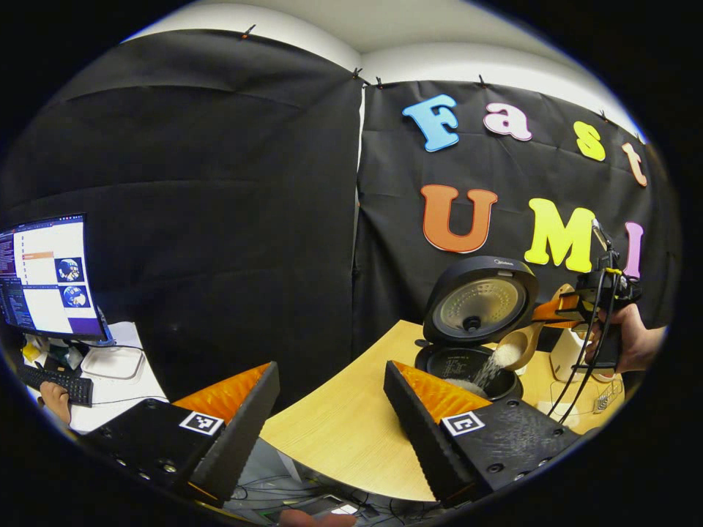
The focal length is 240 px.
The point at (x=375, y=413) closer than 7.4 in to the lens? Nope
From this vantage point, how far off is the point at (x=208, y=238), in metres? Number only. 0.641
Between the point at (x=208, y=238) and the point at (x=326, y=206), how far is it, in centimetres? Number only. 49.4
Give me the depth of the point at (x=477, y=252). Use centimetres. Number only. 85.3
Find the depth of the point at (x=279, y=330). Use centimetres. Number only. 88.4
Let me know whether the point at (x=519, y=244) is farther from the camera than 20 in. Yep
